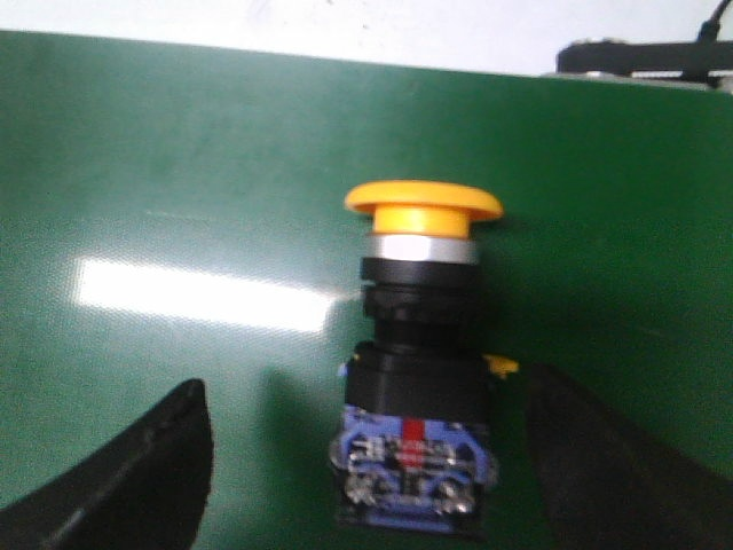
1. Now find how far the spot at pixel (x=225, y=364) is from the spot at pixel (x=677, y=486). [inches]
roughly 4.5 inches
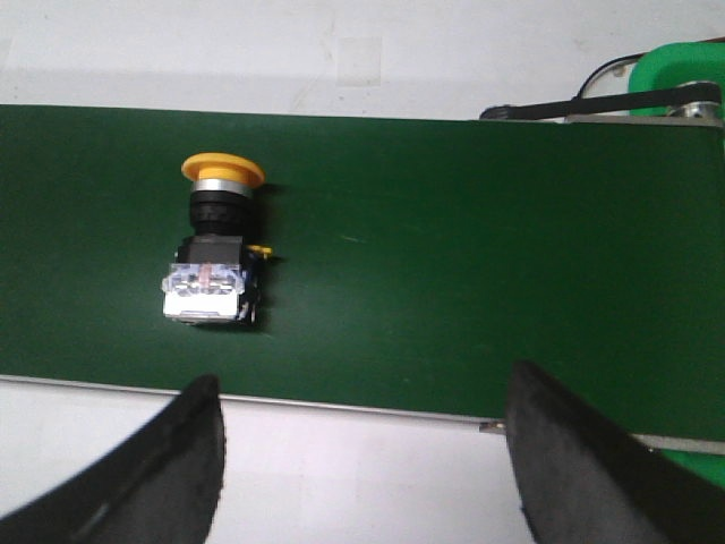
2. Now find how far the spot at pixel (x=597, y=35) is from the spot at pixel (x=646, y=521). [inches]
roughly 15.3 inches
